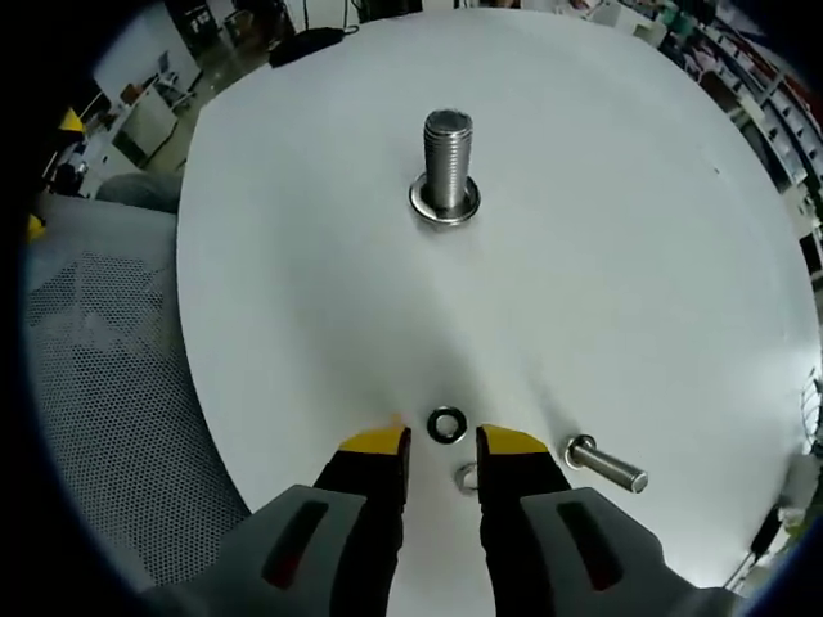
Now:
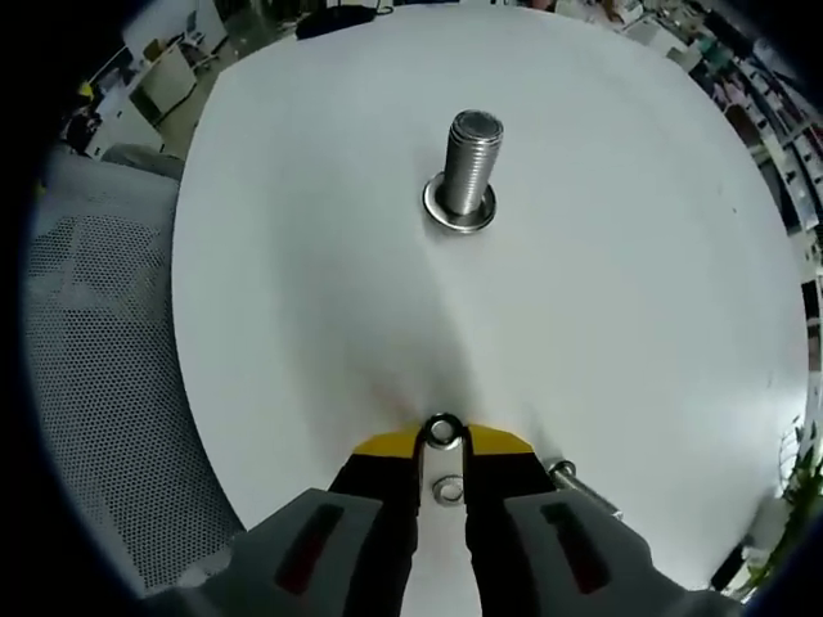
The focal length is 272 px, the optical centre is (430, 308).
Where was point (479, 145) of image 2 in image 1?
[451, 139]
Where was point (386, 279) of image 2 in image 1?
[382, 279]
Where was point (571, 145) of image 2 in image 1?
[548, 131]
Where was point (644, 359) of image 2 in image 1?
[648, 329]
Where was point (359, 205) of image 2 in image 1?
[349, 212]
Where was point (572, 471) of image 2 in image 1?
[592, 444]
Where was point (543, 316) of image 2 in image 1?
[539, 297]
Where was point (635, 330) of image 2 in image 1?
[635, 301]
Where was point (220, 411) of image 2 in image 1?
[235, 427]
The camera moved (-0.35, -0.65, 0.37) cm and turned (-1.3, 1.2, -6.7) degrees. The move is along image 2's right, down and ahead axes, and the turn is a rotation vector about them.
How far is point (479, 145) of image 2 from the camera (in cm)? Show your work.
Same point in image 1: (451, 139)
Lens distortion: too large to triangulate
Depth by eye ≈ 8.3 cm
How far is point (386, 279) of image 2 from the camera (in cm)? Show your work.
Same point in image 1: (382, 279)
Lens distortion: small
Without the rotation = (382, 279) rotated by (1.3, -1.2, 6.7) degrees = (380, 267)
Disparity in y = 267 - 279 = -12 px
Pixels from centre = 267 - 308 = -41 px
Depth = (focal length * move down - pixels from centre * move ahead) / disparity = (272 * (-0.65) - (-41) * 0.37) / (-12) = (-176.8 - (-15.17)) / (-12) = -161.63 / (-12) = 13.5 cm
